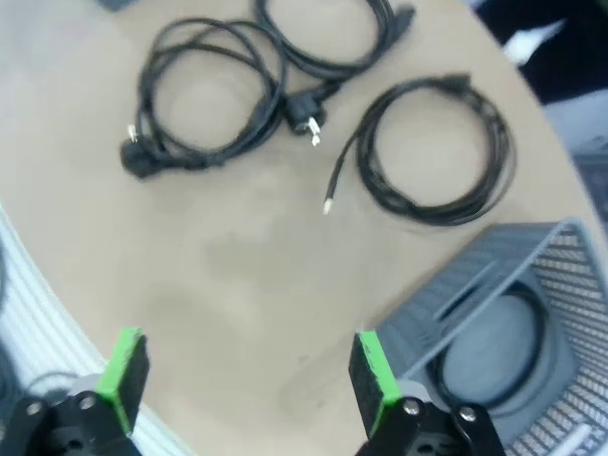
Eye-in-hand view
point x=97, y=282 depth value = 36 cm
point x=84, y=53 z-depth = 34 cm
camera depth of point x=439, y=75 = 36 cm
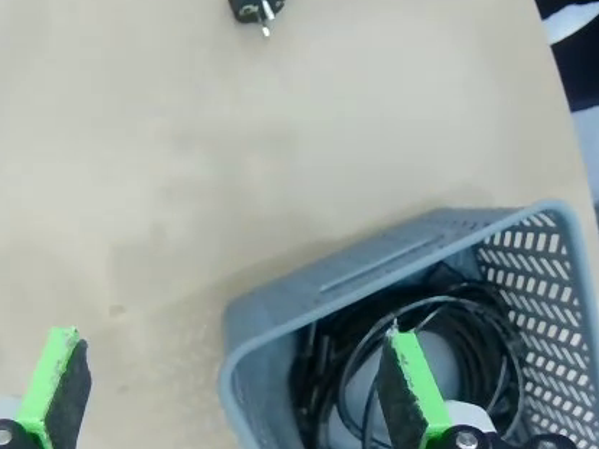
point x=595, y=181 depth value = 143 cm
point x=510, y=277 z-depth = 37 cm
camera depth of point x=127, y=277 = 35 cm
